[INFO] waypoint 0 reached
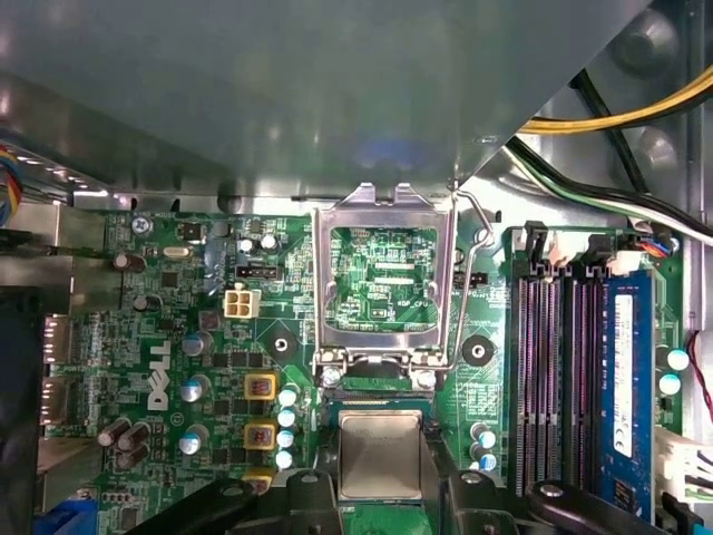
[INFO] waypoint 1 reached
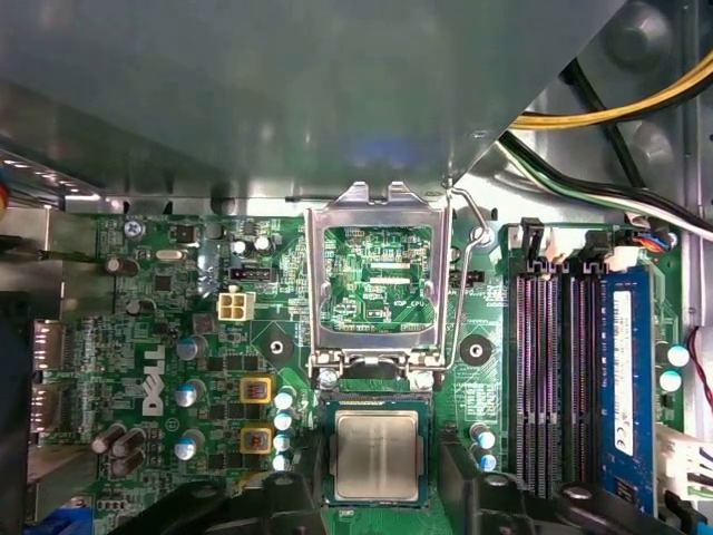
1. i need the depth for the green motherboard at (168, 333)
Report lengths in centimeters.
16.7cm
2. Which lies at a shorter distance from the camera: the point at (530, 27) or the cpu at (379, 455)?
the point at (530, 27)
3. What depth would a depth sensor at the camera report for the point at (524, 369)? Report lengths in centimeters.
16.3cm
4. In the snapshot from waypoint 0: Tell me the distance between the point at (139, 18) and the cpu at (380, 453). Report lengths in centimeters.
14.4cm
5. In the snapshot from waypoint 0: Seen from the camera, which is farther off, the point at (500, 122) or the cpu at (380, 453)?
the cpu at (380, 453)
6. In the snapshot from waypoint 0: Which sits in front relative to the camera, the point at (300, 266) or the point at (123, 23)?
the point at (123, 23)
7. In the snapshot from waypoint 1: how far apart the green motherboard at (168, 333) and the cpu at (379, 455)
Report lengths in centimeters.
9.1cm
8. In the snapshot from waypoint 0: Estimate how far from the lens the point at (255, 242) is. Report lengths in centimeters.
16.9cm
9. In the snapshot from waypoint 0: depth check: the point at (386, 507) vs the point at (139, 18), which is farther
the point at (386, 507)
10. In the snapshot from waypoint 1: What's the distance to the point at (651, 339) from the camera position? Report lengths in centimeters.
13.5cm
